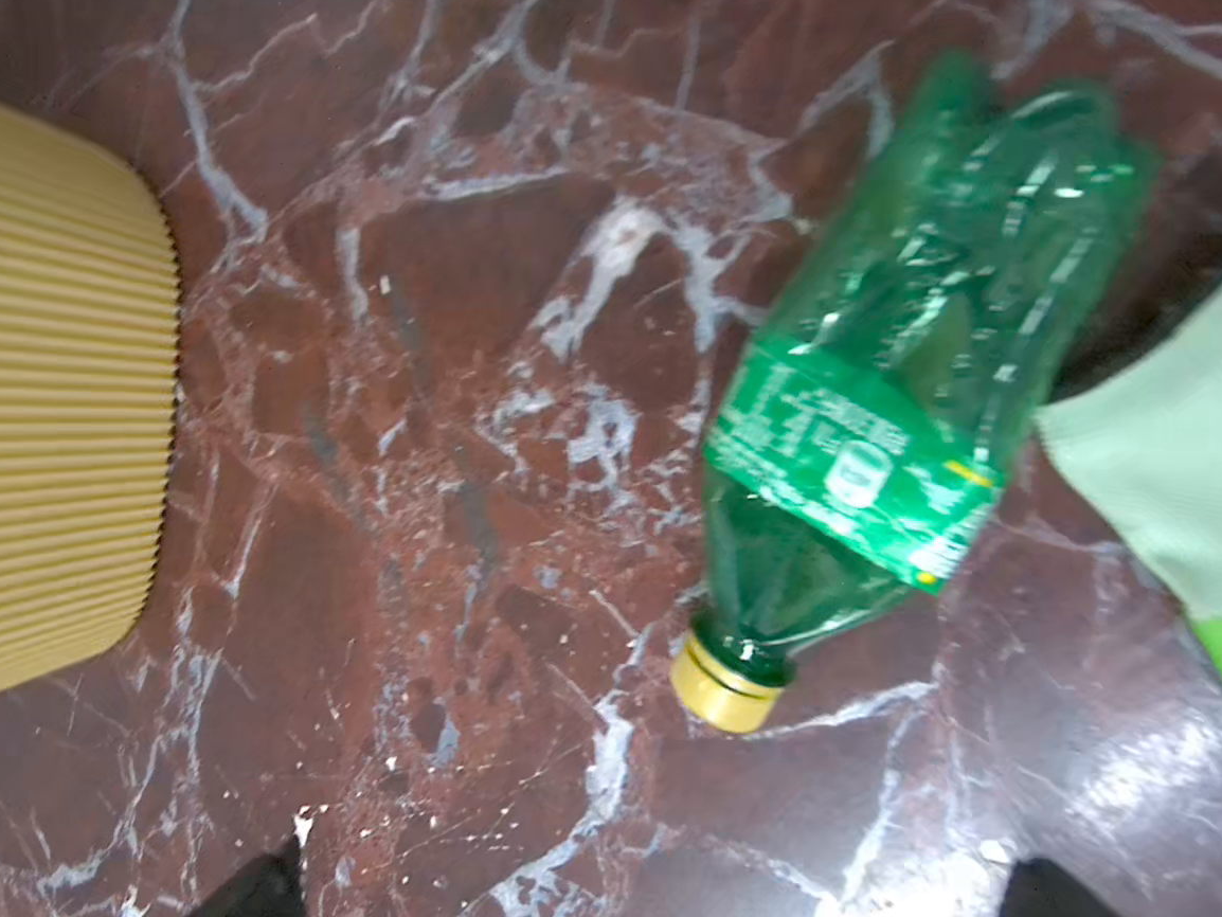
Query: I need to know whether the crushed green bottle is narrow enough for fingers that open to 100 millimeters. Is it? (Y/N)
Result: Y
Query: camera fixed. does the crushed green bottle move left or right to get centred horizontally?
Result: Left
